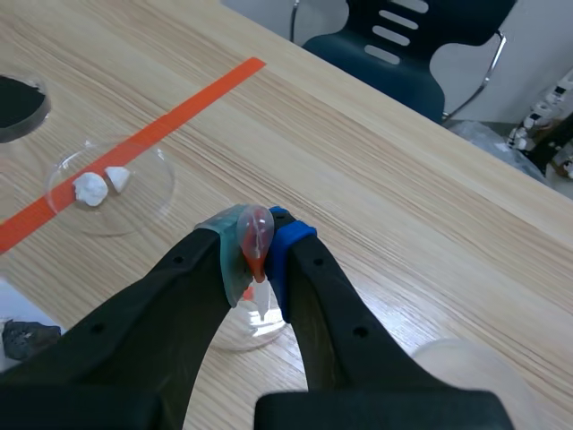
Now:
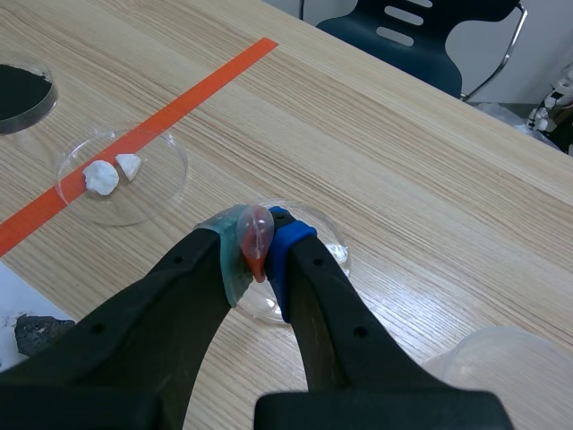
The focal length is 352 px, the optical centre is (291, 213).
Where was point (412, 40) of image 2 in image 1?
[398, 59]
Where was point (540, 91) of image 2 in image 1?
[520, 111]
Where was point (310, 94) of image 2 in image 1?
[294, 113]
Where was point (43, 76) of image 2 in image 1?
[37, 88]
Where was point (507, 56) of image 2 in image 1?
[487, 79]
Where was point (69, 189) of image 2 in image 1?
[58, 199]
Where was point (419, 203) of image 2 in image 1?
[393, 221]
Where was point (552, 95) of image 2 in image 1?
[531, 116]
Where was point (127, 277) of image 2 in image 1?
[113, 286]
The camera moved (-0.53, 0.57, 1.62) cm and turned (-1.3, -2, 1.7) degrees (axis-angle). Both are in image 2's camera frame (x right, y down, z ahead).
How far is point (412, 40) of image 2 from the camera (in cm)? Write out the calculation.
In image 1: (398, 59)
Lens distortion: small
With the camera's turn undone = (398, 59) rotated by (1.3, 2, -1.7) degrees = (408, 44)
Parallax in x = 408 - 412 = -4 px, too small to triangulate
Depth: about 96.0 cm
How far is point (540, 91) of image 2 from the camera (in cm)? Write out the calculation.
In image 1: (520, 111)
Lens distortion: small
With the camera's turn undone = (520, 111) rotated by (1.3, 2, -1.7) degrees = (536, 93)
Parallax in x = 536 - 540 = -4 px, too small to triangulate
Depth: about 145.5 cm
